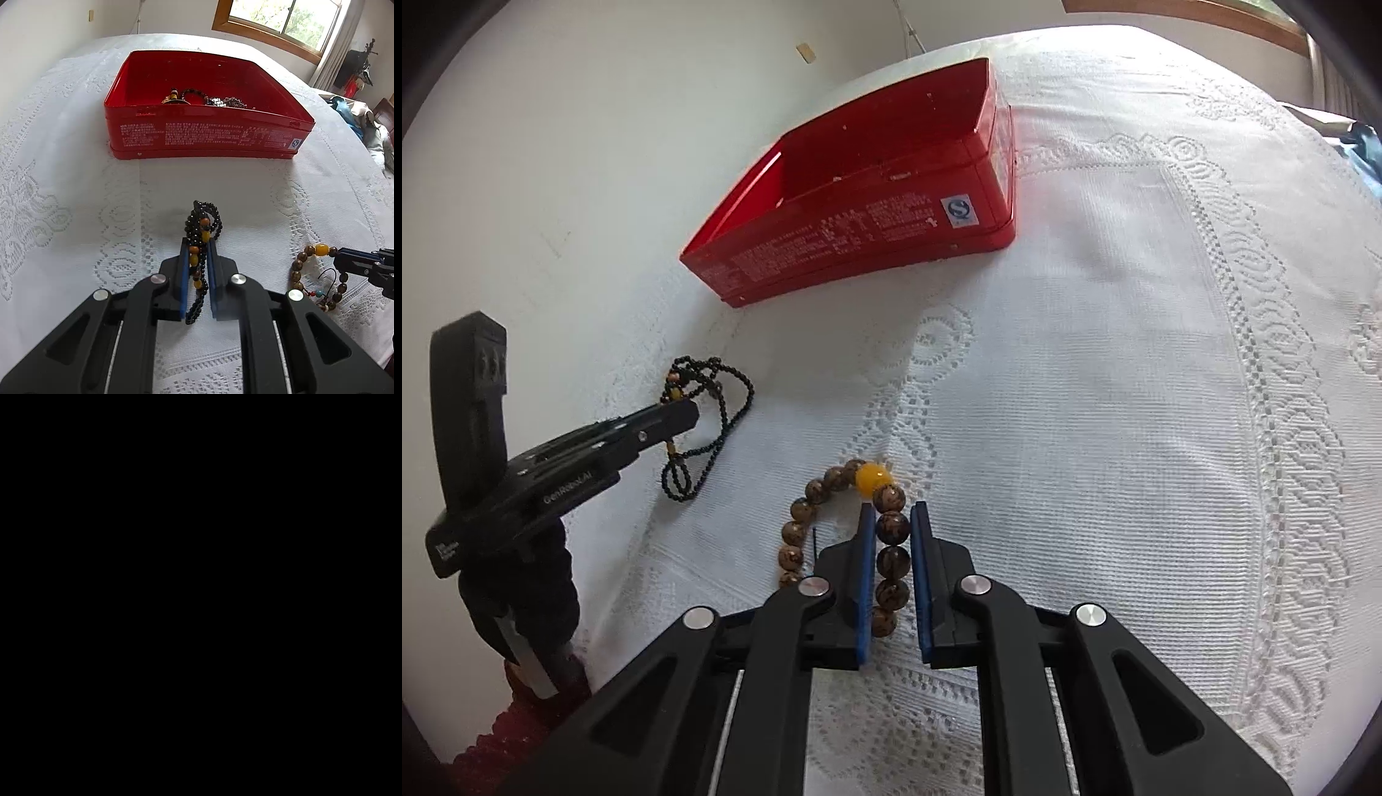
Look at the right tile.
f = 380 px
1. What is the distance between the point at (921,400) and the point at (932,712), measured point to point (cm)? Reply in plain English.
My estimate is 12.5 cm.
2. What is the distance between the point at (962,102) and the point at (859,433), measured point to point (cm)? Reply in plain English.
My estimate is 33.0 cm.
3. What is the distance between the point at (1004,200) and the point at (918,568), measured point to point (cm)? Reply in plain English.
My estimate is 17.5 cm.
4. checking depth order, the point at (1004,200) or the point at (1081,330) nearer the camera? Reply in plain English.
The closer one is the point at (1081,330).
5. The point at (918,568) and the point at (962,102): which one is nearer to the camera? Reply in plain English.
The point at (918,568) is closer.
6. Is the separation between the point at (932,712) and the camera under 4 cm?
nope
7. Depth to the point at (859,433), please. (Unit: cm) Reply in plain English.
The depth is 17.1 cm.
